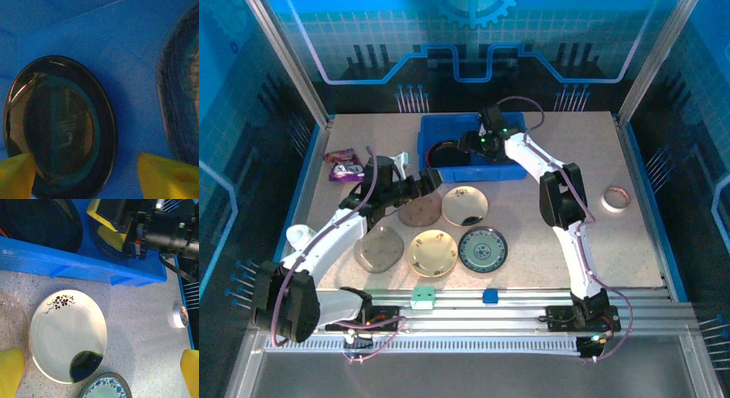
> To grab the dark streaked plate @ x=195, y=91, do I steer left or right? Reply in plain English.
I'd say right.
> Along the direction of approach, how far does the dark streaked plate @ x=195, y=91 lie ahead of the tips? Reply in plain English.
Around 2.9 centimeters to go.
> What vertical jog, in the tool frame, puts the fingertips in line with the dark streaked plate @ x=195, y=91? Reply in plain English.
Offset is 3.2 centimeters up.
